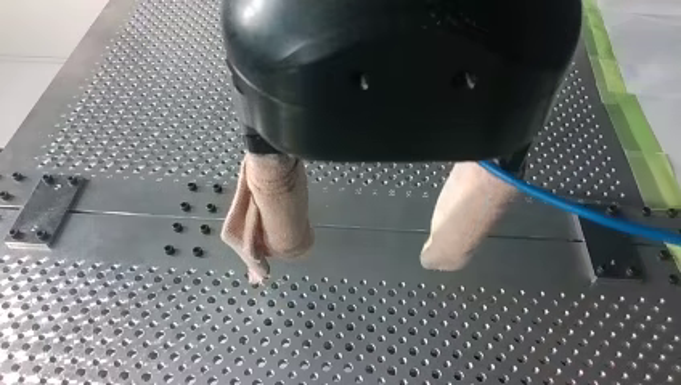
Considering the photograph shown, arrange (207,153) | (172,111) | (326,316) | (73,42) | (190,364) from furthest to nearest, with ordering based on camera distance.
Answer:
(73,42) → (172,111) → (207,153) → (326,316) → (190,364)

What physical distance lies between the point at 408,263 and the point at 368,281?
49 millimetres

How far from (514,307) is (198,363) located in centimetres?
30.8

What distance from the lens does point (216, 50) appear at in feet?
2.482

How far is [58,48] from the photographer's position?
70.30 inches

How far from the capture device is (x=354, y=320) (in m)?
0.475

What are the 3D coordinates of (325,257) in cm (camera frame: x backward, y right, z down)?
(-52.1, -2.2, 5.3)

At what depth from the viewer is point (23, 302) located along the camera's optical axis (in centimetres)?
48.6

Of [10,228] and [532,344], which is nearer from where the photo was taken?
[532,344]

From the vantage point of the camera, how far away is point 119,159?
0.608 m

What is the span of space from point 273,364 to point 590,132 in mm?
499

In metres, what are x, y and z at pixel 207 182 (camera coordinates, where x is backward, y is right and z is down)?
(-0.586, -0.166, -0.031)

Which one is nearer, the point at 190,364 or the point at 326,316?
the point at 190,364

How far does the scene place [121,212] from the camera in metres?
0.557

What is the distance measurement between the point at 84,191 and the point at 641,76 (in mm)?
780

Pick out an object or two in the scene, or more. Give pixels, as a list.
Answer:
- cable (579, 207)

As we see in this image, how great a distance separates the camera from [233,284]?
0.499 meters

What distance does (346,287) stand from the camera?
498mm
